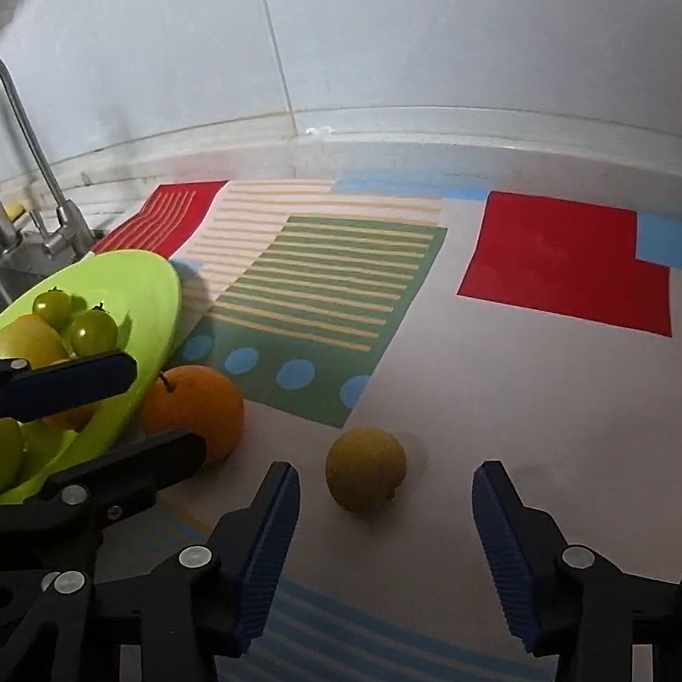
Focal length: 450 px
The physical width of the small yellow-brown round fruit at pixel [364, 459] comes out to 0.025 m.
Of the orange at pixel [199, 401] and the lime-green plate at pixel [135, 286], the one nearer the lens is the orange.
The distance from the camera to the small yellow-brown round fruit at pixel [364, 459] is 0.133 m.
